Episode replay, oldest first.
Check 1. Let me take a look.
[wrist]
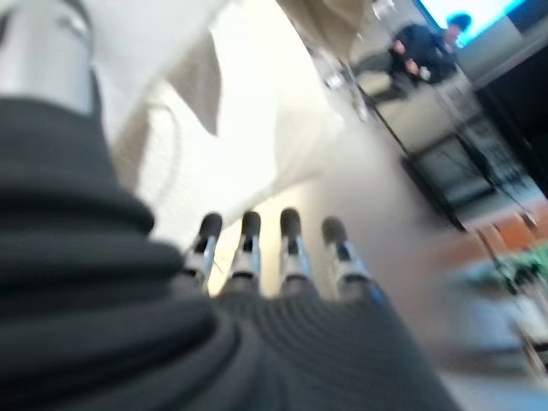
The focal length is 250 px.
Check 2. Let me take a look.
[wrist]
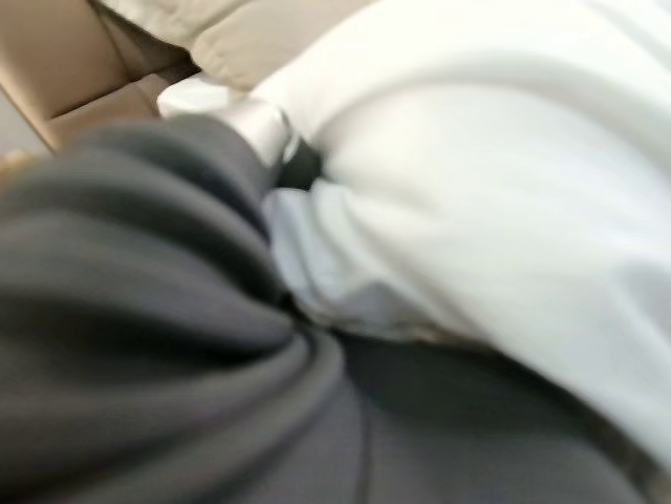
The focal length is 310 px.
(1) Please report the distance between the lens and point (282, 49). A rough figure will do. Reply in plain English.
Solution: Estimated at 45 cm.
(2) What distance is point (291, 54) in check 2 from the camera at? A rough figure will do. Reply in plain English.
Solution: 45 cm.
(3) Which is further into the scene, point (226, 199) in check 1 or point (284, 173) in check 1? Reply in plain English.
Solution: Point (284, 173) in check 1 lies farther out.
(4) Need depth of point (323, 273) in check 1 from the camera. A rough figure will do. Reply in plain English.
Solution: It's 98 cm away.
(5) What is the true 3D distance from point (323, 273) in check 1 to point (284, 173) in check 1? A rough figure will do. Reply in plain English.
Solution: About 56 cm.
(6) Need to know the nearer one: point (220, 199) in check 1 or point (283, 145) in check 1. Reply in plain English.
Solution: Point (220, 199) in check 1 is nearer.
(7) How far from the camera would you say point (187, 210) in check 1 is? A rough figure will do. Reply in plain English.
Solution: About 37 cm.
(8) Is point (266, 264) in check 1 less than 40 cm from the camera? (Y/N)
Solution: N
